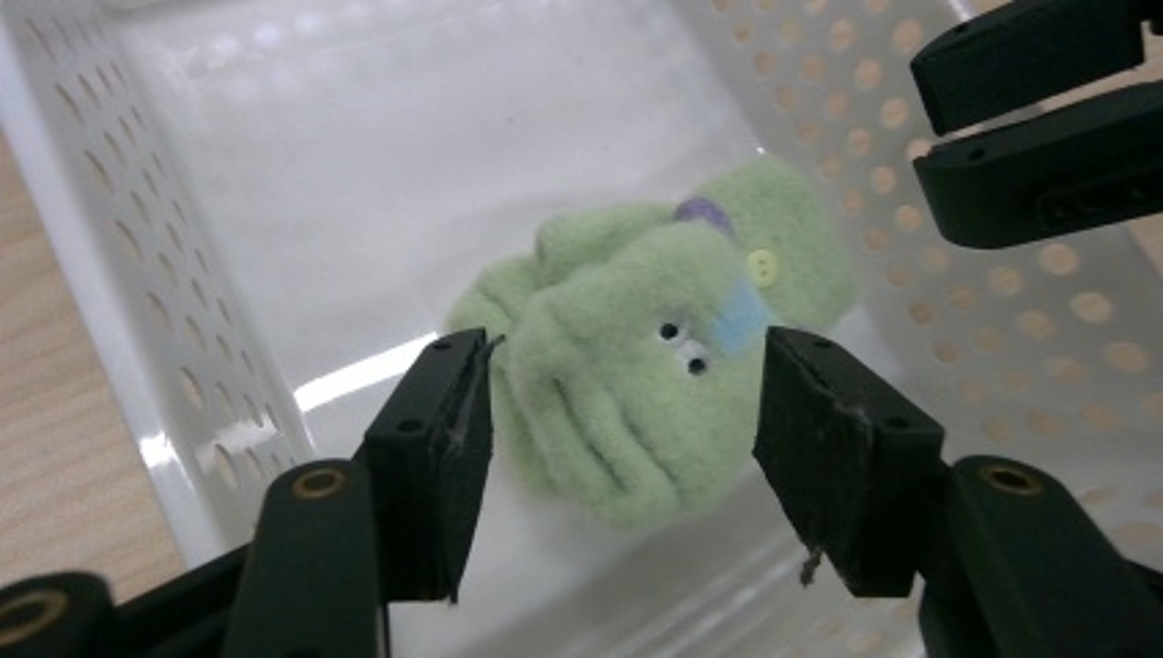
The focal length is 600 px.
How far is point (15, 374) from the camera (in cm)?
15.7
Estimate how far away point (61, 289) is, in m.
0.165
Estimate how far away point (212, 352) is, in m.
0.127
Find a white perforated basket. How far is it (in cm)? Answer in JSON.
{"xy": [292, 157], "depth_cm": 19.1}
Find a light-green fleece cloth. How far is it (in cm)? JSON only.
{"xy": [634, 308], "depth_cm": 14.6}
